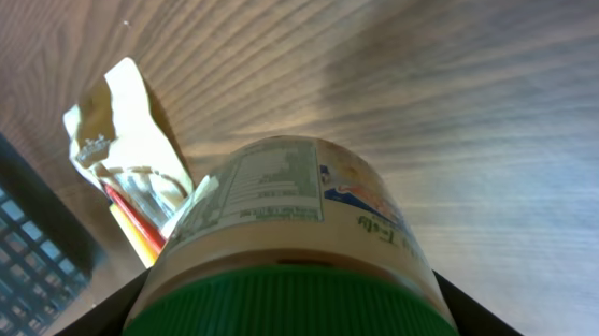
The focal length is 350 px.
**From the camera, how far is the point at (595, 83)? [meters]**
0.118 m

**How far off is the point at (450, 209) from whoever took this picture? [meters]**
0.177 m

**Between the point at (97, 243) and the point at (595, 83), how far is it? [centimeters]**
60.6 cm

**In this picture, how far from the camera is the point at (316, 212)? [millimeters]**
71 mm

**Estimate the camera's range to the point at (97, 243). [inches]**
21.1 in

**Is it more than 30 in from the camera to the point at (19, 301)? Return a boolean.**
False

